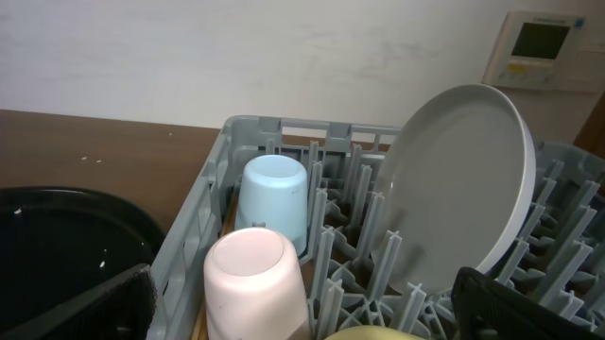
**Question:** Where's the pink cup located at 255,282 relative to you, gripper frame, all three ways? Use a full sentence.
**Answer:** The end effector reaches the pink cup located at 255,282 with its fingertips after moving 0.025 m left, 0.057 m down and 0.057 m forward.

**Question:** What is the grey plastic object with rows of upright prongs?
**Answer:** a dish rack

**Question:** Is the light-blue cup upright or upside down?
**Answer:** The light-blue cup is upside down.

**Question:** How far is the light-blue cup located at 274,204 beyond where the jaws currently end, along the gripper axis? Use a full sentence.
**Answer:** The forward offset of the light-blue cup located at 274,204 from the gripper's fingertips along the tool axis is 0.152 m.

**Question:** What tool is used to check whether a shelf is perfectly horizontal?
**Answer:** a spirit level

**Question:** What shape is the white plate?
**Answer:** round

